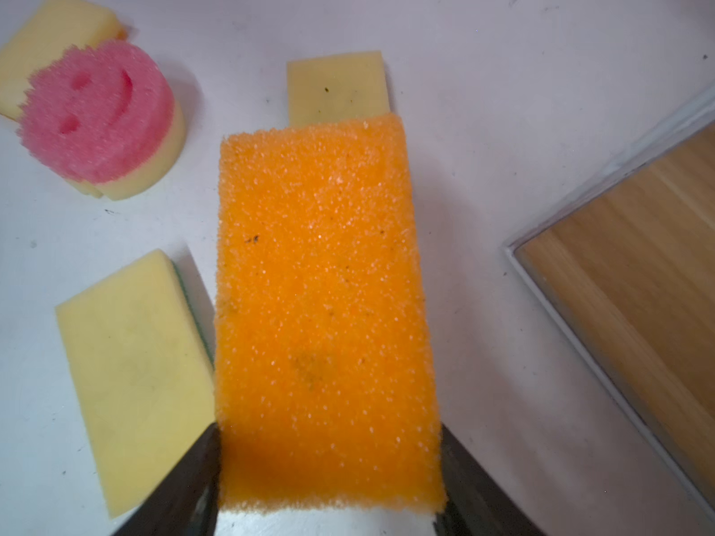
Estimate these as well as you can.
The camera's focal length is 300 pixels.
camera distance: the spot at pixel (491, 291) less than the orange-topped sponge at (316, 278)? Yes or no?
No
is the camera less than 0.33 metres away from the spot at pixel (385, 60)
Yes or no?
Yes
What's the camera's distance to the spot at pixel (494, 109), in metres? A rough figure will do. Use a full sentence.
In this image, the depth of the spot at pixel (494, 109) is roughly 0.24 metres.
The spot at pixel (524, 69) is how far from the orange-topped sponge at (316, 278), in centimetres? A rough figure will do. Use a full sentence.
The spot at pixel (524, 69) lies at a distance from the orange-topped sponge at (316, 278) of about 25 centimetres.
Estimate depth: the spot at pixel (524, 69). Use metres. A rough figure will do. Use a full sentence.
The spot at pixel (524, 69) is at a depth of 0.25 metres.
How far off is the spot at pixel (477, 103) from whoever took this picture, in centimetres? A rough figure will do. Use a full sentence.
From the viewpoint of this photo, the spot at pixel (477, 103) is 24 centimetres away.
